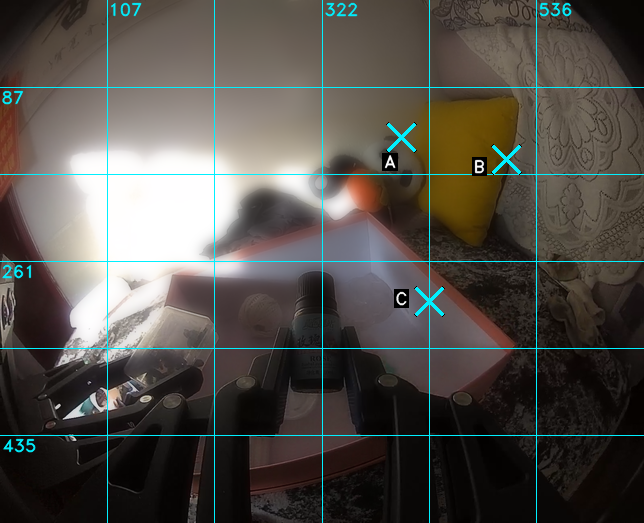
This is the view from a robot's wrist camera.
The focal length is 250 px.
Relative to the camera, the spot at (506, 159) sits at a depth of 358 millimetres.
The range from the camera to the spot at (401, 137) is 653 millimetres.
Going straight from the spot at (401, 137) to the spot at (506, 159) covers 373 millimetres.
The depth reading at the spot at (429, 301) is 266 millimetres.
